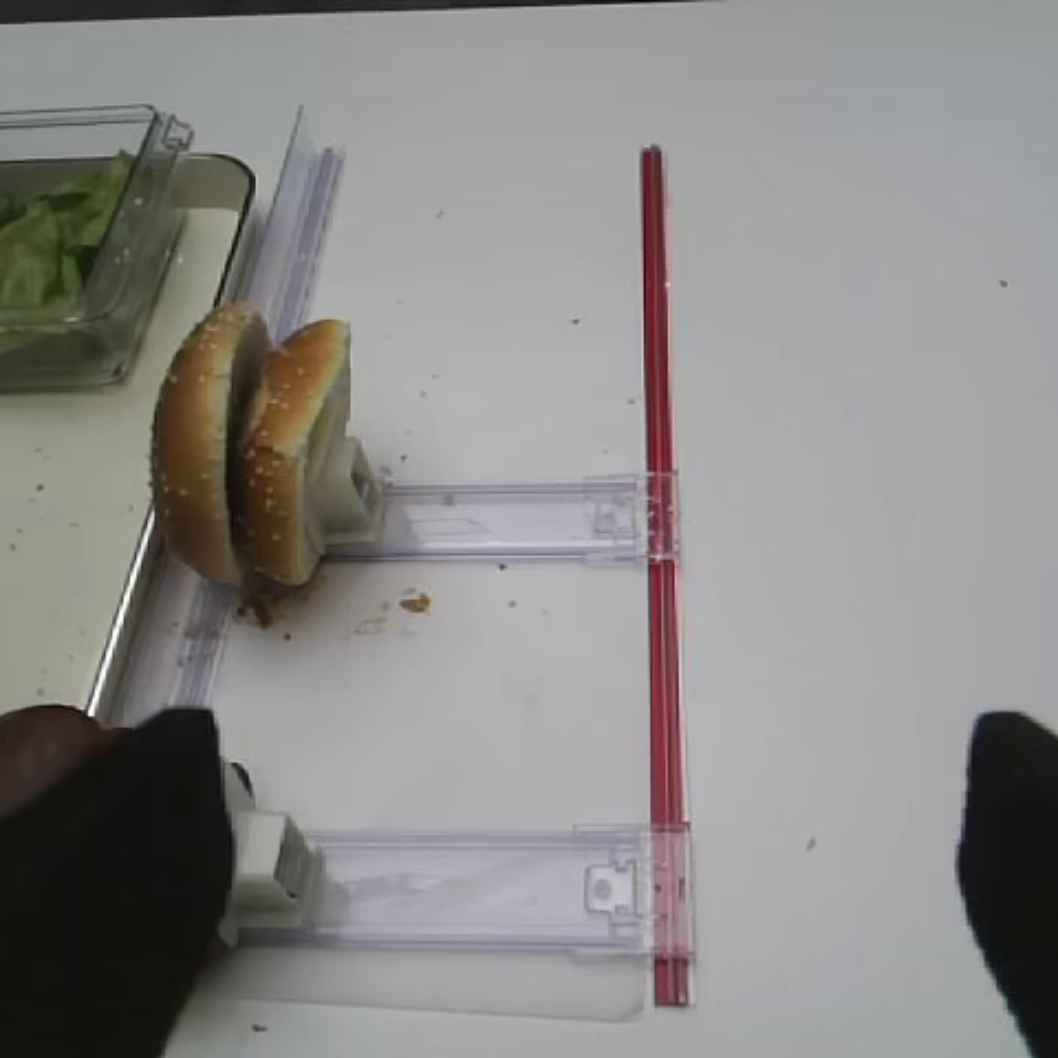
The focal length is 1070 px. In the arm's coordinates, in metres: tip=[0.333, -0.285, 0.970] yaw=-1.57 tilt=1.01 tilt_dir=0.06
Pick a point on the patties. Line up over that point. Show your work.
Patties: at (16, 761)
Spot straight below the gripper: below the picture
Gap right in the picture ≈ -0.167 m
Gap up in the picture ≈ 0.069 m
Picture right, in the arm's axes = (cos(yaw), sin(yaw)) = (cos(-1.57), sin(-1.57)) = (0.001, -1.000)
Picture up, in the arm's axes = (-sin(yaw), cos(yaw)) = (1.000, 0.001)
Move = gap right · picture right + gap up · picture up = -0.167 · (0.001, -1.000) + 0.069 · (1.000, 0.001) = (0.069, 0.167) m
Target = tip + move = (0.333, -0.285) + (0.069, 0.167) = (0.402, -0.118) m
Distance to move = √(0.069² + 0.167²) = 0.181 m
Lined up to begin with (within 0.02 m)? 0.181 ≥ 0.02, so no
